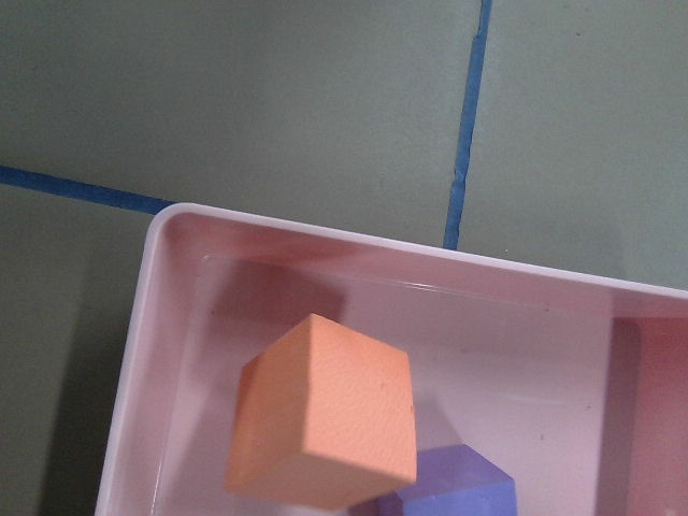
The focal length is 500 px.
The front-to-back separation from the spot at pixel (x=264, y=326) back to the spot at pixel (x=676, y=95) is 2.9 inches.
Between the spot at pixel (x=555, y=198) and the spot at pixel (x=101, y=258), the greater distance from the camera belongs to the spot at pixel (x=555, y=198).
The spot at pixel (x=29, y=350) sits 11.0 inches from the camera.
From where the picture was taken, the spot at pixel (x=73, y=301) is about 11.2 inches away.
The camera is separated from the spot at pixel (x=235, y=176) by 12.1 inches.
